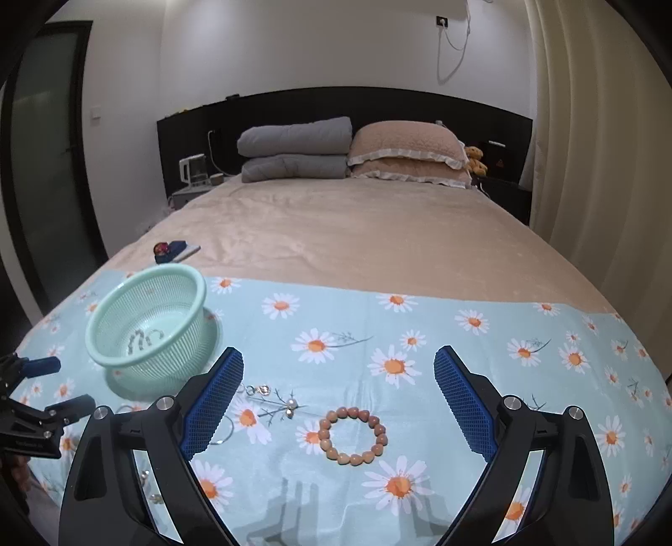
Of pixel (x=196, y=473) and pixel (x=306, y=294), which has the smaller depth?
pixel (x=196, y=473)

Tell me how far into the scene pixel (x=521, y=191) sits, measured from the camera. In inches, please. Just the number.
51.9

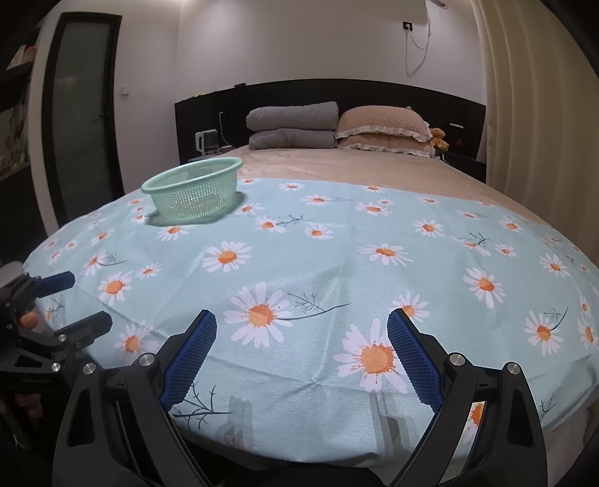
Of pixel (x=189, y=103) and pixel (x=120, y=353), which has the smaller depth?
pixel (x=120, y=353)

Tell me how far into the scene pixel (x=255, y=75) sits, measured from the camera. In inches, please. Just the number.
64.5

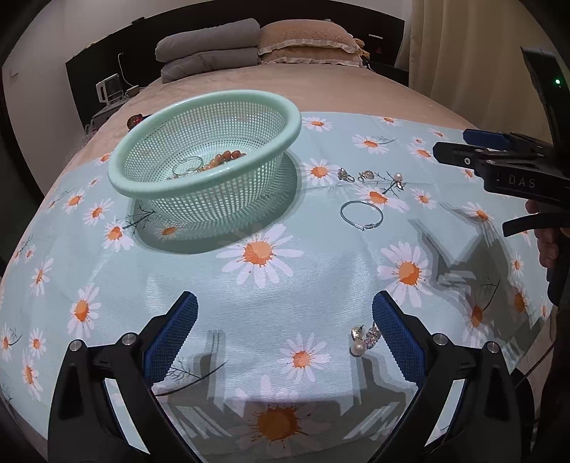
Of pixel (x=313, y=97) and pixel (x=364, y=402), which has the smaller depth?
pixel (x=364, y=402)

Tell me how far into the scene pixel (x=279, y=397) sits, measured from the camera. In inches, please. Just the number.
4.6

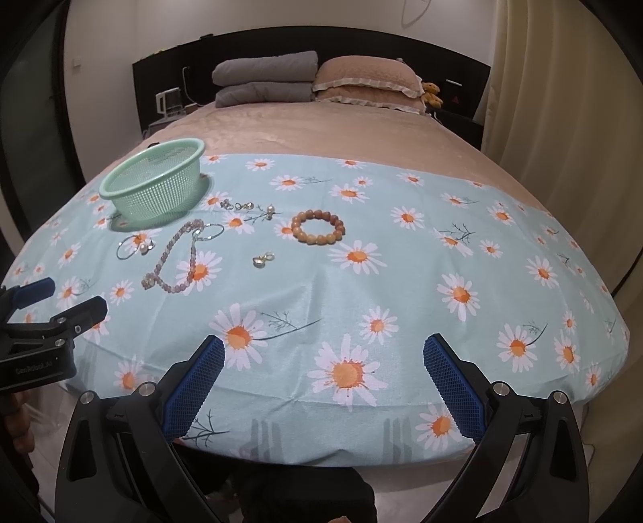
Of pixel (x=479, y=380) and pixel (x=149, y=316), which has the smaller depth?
pixel (x=479, y=380)

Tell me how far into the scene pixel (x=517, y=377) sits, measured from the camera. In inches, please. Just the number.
7.1

